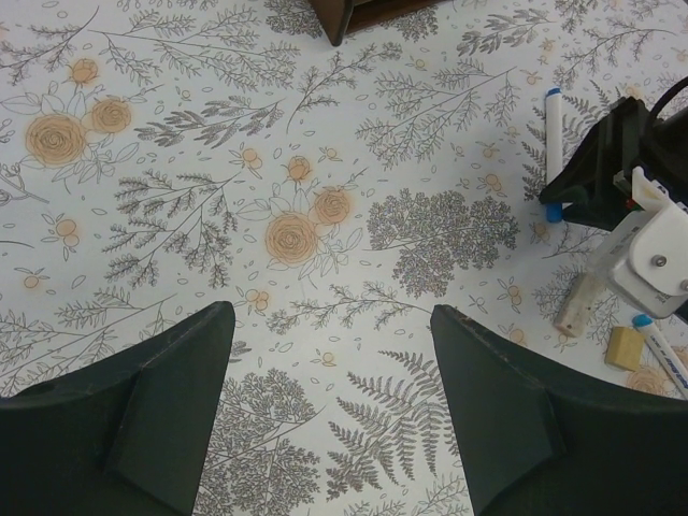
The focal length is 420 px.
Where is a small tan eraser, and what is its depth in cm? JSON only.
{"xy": [627, 343], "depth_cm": 34.6}
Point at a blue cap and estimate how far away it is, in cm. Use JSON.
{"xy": [553, 210], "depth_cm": 35.7}
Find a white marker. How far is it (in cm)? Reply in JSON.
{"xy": [668, 357], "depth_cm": 35.5}
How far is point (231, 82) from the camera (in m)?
0.329
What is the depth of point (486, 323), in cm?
33.9
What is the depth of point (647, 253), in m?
0.198
